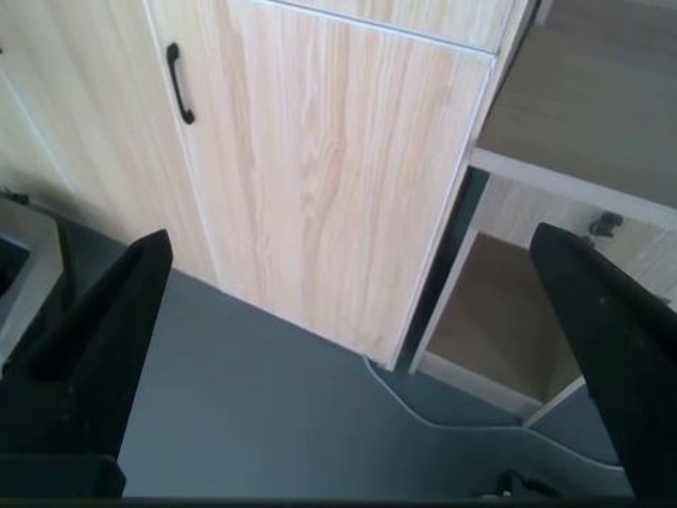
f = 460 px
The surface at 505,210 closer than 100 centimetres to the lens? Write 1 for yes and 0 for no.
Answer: 1
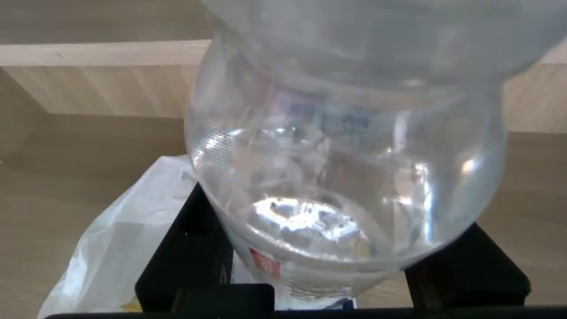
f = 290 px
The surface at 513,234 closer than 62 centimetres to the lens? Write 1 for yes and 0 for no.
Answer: 1
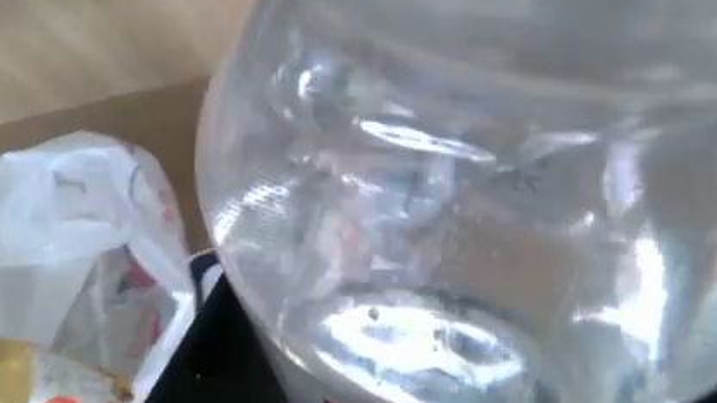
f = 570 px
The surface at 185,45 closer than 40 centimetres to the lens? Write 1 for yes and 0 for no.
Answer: 0
